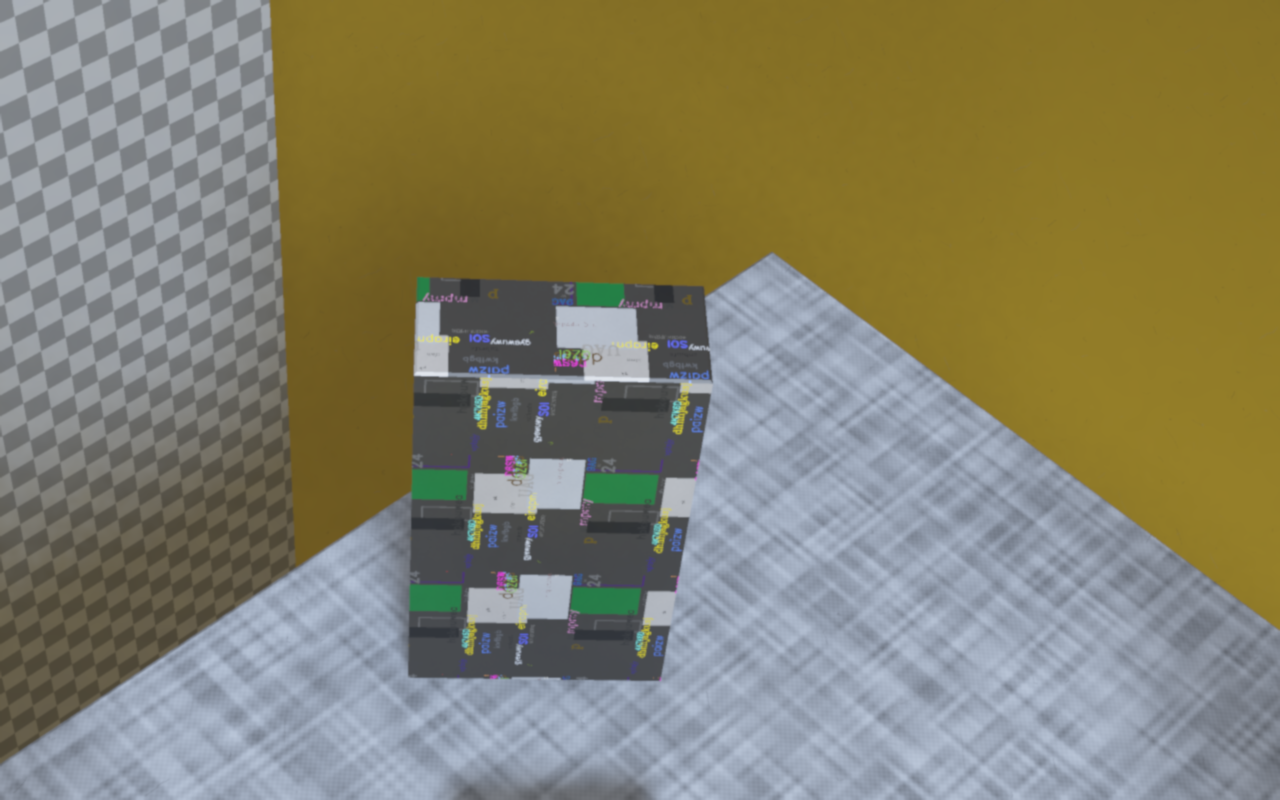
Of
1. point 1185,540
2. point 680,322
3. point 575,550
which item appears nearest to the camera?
point 680,322

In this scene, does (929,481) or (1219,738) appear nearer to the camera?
(1219,738)

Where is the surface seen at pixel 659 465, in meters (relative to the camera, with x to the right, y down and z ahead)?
(0.006, 0.020, 0.661)

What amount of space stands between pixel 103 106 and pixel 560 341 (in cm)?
52.9

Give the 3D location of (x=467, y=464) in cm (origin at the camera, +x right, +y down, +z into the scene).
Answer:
(-5.3, 2.0, 65.6)

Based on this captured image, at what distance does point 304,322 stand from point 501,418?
1330mm

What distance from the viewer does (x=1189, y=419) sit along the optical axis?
1963 mm

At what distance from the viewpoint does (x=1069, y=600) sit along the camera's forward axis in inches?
31.17

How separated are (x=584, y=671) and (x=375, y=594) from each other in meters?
0.082

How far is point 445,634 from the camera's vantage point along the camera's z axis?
72.3 cm

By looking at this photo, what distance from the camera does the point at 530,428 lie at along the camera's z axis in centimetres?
64.5

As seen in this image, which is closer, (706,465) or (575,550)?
(575,550)

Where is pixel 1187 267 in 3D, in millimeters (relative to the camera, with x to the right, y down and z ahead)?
(540, -131, 2100)

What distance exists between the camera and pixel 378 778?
2.344ft

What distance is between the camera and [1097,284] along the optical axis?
207.2cm

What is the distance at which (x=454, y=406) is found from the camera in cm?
63.6

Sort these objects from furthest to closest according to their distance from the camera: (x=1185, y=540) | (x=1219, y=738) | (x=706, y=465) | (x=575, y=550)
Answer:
(x=1185, y=540)
(x=706, y=465)
(x=1219, y=738)
(x=575, y=550)

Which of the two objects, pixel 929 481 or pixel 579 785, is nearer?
pixel 579 785

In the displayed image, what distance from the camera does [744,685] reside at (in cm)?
75.3

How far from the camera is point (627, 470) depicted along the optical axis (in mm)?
662

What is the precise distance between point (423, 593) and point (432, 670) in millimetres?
45

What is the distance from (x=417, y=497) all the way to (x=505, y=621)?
72 mm

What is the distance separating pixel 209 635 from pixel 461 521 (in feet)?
0.409
